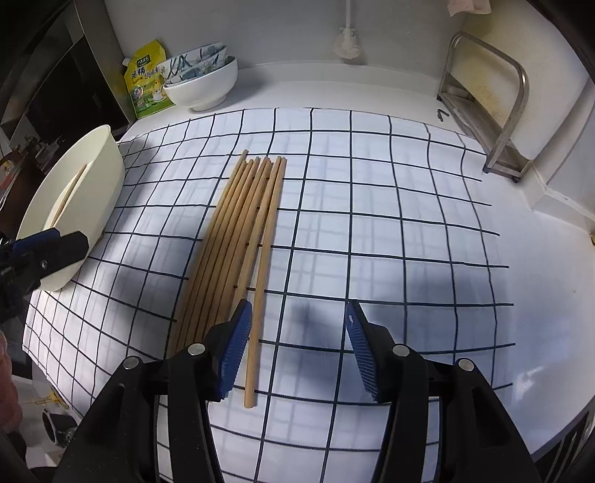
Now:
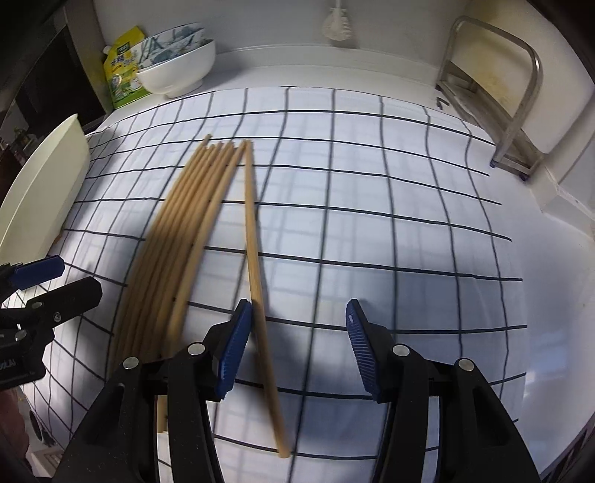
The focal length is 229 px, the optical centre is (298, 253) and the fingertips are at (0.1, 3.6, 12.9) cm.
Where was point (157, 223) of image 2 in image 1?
[212, 226]
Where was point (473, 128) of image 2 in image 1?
[467, 140]
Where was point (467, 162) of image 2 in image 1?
[462, 171]
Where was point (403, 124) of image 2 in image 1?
[408, 141]
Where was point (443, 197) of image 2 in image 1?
[440, 202]
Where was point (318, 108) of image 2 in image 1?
[338, 128]
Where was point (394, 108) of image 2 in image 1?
[400, 128]
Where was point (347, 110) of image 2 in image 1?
[362, 130]
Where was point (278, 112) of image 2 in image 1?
[304, 131]
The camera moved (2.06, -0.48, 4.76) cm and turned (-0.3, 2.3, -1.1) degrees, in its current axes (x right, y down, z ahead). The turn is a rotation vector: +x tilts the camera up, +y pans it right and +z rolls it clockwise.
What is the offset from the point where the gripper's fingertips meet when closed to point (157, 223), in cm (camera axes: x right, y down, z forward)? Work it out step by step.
In image 1: (212, 226)
Lens distortion: too large to triangulate
Depth by eye ≈ 15.2 cm
Right of the camera ≈ -11.0 cm
Down from the camera ≈ -2.3 cm
From the fingertips = (right, down, depth) − fingertips = (-11.0, -2.3, 15.2) − (0.1, 3.6, 12.9) = (-11.1, -5.9, 2.3) cm
Between the fingers? no
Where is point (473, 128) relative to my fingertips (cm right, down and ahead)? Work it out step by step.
In image 1: (467, 140)
Lens distortion: too large to triangulate
Depth by eye ≈ 15.9 cm
Right of the camera ≈ 18.2 cm
Down from the camera ≈ -13.1 cm
From the fingertips = (right, down, depth) − fingertips = (18.2, -13.1, 15.9) − (0.1, 3.6, 12.9) = (18.1, -16.7, 3.0) cm
Between the fingers? no
